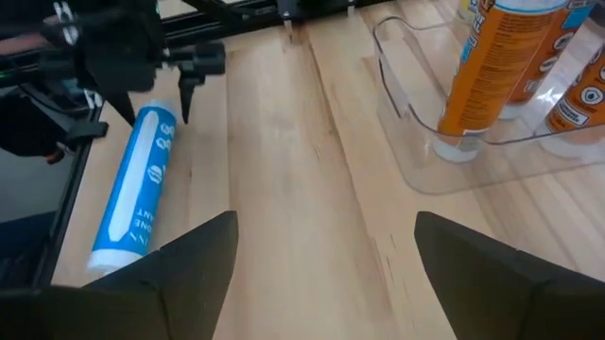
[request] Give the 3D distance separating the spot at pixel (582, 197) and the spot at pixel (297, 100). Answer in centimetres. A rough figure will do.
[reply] Straight line: 33 centimetres.
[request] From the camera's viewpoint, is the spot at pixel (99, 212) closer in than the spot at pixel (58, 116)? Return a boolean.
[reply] True
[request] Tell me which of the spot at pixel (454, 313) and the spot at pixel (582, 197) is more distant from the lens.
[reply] The spot at pixel (582, 197) is further.
